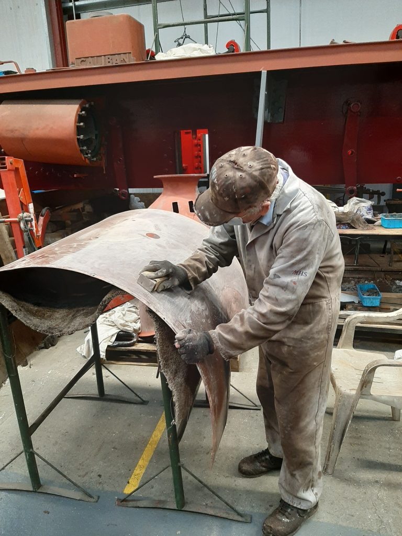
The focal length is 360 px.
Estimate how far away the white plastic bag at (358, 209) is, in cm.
358.8
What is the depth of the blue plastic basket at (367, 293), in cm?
357.8
